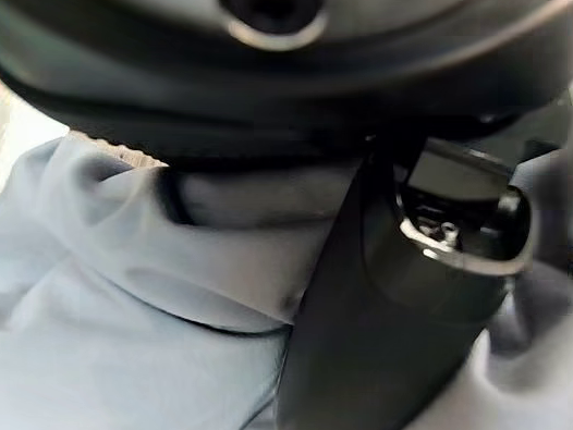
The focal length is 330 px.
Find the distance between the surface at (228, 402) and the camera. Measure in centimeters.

About 8.5 centimeters

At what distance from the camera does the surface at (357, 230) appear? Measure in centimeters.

About 6.4 centimeters

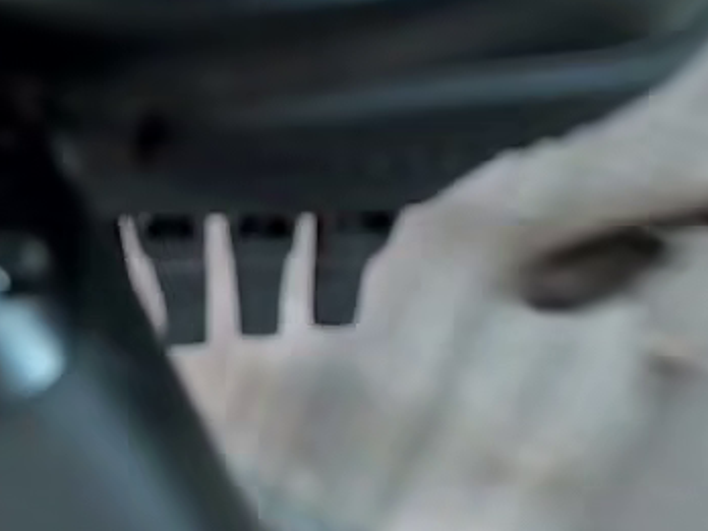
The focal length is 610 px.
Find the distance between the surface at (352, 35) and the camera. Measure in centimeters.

About 6.0 centimeters

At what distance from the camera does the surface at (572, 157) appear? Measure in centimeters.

About 61.7 centimeters

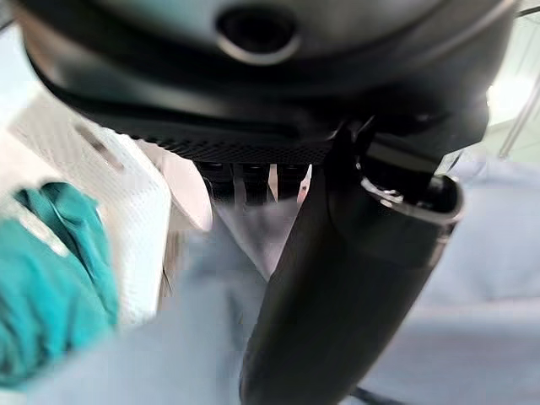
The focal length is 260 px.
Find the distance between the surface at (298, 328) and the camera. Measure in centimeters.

About 8.2 centimeters

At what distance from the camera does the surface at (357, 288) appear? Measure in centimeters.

About 6.9 centimeters

